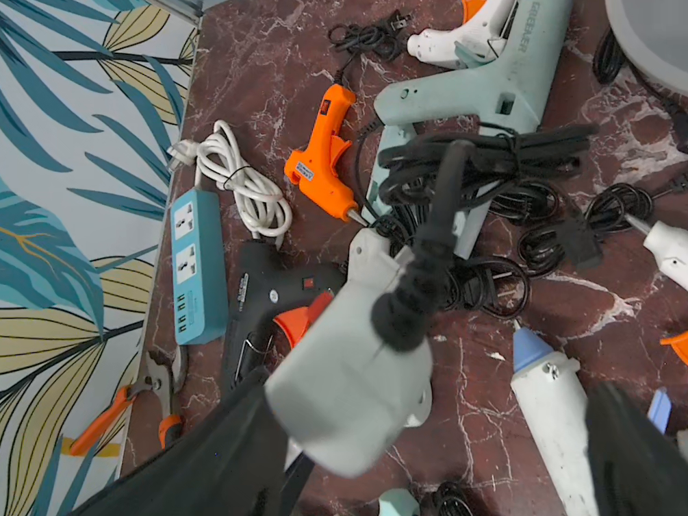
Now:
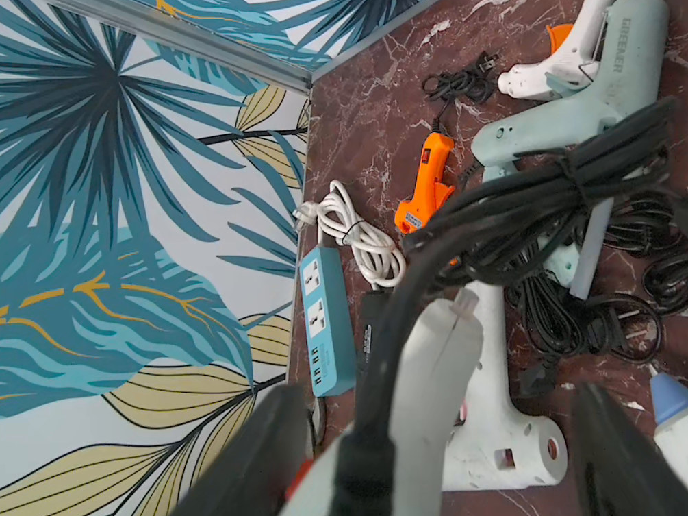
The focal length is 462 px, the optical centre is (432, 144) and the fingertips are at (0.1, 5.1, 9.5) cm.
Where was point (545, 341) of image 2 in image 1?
[421, 295]
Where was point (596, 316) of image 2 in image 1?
[474, 275]
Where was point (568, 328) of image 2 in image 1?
[448, 285]
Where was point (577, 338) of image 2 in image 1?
[454, 294]
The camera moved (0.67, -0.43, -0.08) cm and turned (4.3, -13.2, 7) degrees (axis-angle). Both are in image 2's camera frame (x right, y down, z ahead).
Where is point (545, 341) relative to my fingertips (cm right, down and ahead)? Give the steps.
In image 1: (421, 295)
Lens distortion: small, but non-square pixels can throw off triangulation
Depth by eye ≈ 31.9 cm
Right of the camera ≈ 7.8 cm
Down from the camera ≈ 12.7 cm
From the fingertips = (right, down, depth) - fingertips = (7.8, 12.7, 31.9) - (0.1, 5.1, 9.5) = (7.7, 7.6, 22.4) cm
Between the fingers? no
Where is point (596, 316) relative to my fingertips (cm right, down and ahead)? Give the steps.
In image 1: (474, 275)
Lens distortion: small, but non-square pixels can throw off triangulation
Depth by eye ≈ 32.8 cm
Right of the camera ≈ 11.7 cm
Down from the camera ≈ 11.4 cm
From the fingertips = (right, down, depth) - fingertips = (11.7, 11.4, 32.8) - (0.1, 5.1, 9.5) = (11.6, 6.3, 23.3) cm
Between the fingers? no
